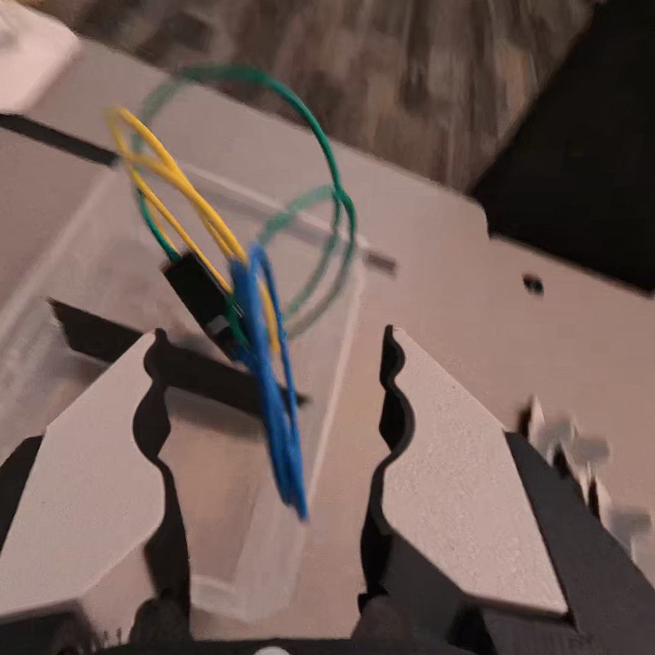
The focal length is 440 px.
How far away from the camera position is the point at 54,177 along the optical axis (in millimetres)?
423

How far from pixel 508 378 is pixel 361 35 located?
2.19m

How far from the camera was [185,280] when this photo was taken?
0.30 meters

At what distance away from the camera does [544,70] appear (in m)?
2.73

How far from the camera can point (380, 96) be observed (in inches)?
80.55

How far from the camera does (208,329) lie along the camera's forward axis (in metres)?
0.29

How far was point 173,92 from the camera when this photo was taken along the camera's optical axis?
541 millimetres

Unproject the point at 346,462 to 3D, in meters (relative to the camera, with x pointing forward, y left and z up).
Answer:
(0.395, -0.015, -0.123)

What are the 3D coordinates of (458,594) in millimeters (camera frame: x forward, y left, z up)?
(62, -18, -38)

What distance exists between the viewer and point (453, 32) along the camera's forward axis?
2.58 m

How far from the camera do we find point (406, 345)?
125 millimetres

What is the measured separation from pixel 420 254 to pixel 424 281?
0.125ft

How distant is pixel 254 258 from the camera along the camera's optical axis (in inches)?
7.96

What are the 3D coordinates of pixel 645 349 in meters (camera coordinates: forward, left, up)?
(0.680, -0.441, -0.036)

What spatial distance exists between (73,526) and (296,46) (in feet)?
7.54
